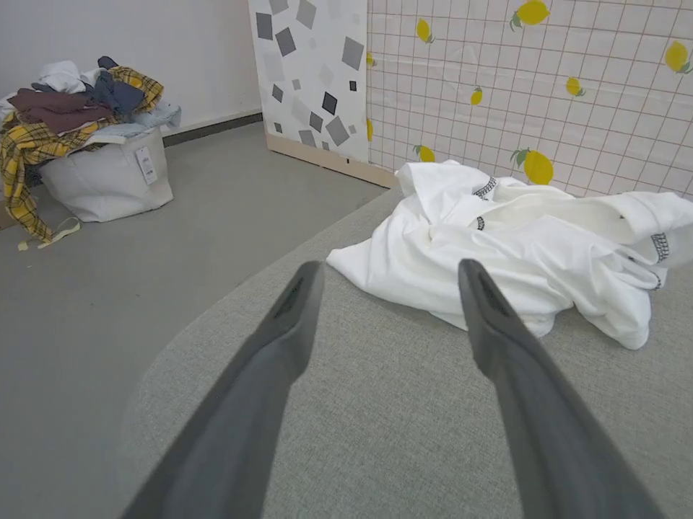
**Which is more close to camera, the white cloth located at (572, 251) or the garment located at (58, 109)?**
white cloth

**Can I get the width of the garment located at (58, 109) in cm? Digits only.**
10.8

